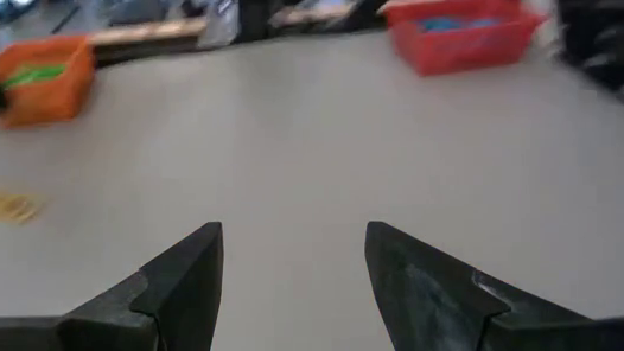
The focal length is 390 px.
- Work out how much the end effector should move sideways and vertically to point at the red basket at (466, 48).
A. 228 millimeters right, 43 millimeters up B. 228 millimeters right, 43 millimeters down C. 228 millimeters left, 43 millimeters down D. 228 millimeters left, 43 millimeters up
- A
- How far is the orange basket at (45, 101) from the end of the gripper fingers?
A. 218 millimeters B. 432 millimeters C. 110 millimeters D. 855 millimeters
- B
- What advance is still needed to bring the fingertips level with the red basket at (466, 48)?
A. 59 millimeters B. 368 millimeters C. 109 millimeters D. 200 millimeters
- B
